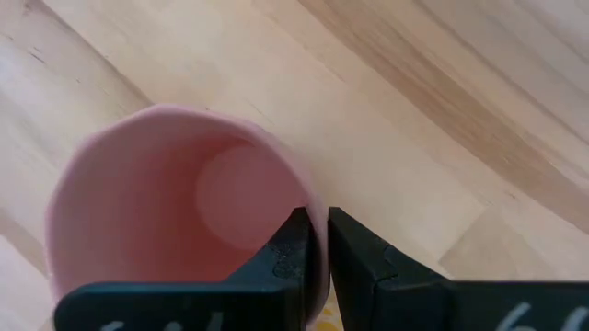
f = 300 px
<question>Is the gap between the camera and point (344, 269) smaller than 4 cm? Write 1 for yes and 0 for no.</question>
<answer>0</answer>
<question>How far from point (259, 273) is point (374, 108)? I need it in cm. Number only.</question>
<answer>15.4</answer>
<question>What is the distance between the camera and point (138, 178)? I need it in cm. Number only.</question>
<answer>12.6</answer>
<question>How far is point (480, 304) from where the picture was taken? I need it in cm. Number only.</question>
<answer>3.5</answer>
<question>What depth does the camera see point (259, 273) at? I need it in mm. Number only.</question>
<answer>61</answer>
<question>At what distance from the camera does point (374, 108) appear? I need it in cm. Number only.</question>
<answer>19.0</answer>
